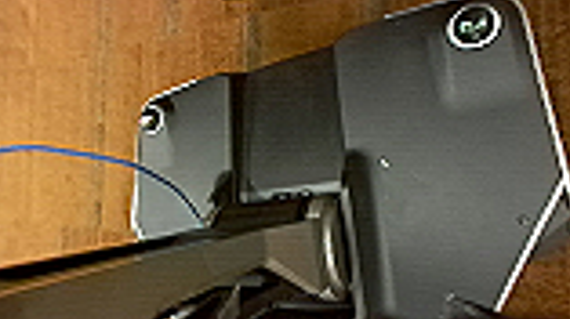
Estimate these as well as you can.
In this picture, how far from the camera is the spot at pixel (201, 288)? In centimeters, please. 20.6 centimeters
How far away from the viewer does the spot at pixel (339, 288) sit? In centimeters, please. 36.7 centimeters
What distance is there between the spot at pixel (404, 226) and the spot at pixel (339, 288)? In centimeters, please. 10.8 centimeters
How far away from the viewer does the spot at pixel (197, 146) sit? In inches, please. 22.5 inches
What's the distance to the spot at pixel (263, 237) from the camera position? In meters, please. 0.281 meters
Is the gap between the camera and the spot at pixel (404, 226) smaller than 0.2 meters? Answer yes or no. no
